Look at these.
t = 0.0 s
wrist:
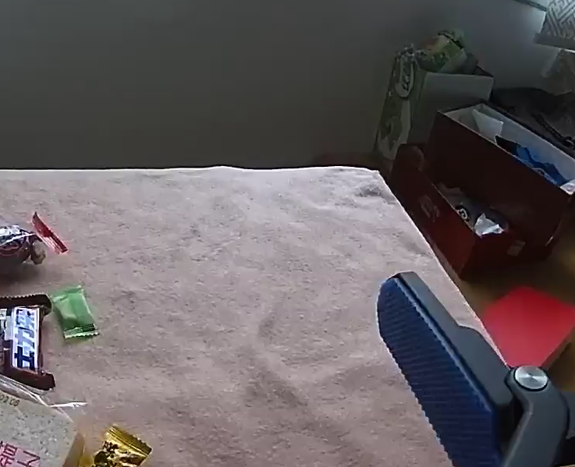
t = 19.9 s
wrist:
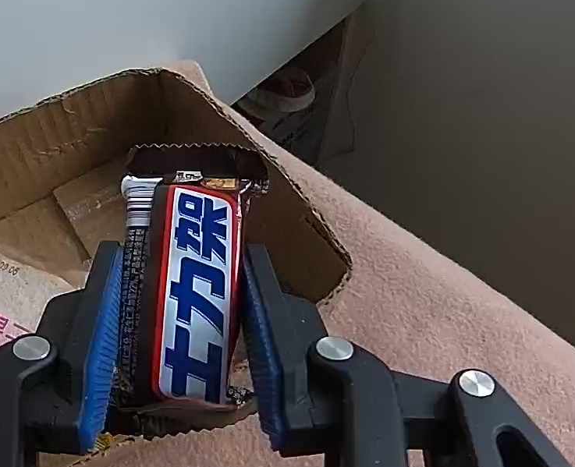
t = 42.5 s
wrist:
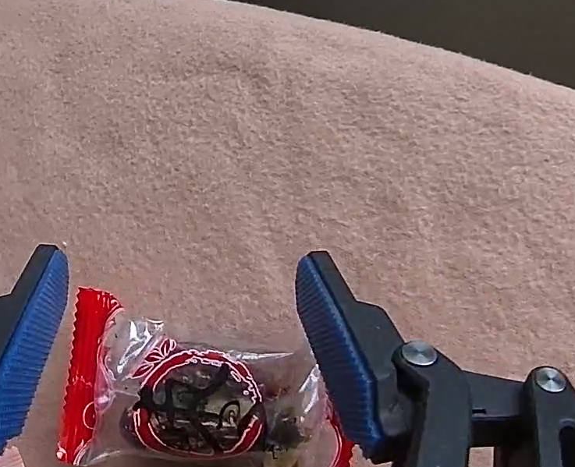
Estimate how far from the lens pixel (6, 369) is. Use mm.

Approx. 70 mm

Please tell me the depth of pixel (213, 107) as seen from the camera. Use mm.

Approx. 172 mm

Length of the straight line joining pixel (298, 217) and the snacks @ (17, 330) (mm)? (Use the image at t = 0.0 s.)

Approx. 258 mm

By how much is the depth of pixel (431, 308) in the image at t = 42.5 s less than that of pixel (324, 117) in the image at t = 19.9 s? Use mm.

708 mm

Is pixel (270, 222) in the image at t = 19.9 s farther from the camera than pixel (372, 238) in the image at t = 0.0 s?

No

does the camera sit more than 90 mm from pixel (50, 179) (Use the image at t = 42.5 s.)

Yes

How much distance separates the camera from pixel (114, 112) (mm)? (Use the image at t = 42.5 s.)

Approx. 181 mm

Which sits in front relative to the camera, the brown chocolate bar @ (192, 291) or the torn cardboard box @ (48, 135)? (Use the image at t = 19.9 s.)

The brown chocolate bar

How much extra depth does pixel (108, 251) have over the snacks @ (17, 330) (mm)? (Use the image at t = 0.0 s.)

Approx. 98 mm

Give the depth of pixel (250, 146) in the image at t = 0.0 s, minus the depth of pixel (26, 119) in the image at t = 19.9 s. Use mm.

744 mm

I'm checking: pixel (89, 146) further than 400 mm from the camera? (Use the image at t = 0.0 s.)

Yes

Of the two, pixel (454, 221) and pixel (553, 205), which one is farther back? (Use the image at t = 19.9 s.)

Pixel (454, 221)

